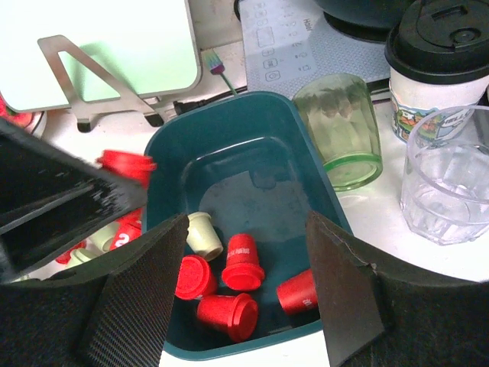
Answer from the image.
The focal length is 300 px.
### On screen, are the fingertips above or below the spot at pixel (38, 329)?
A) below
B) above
B

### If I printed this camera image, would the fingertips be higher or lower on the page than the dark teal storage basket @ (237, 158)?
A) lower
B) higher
A

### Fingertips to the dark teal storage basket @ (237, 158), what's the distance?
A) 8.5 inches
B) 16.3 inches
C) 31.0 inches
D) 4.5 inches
A

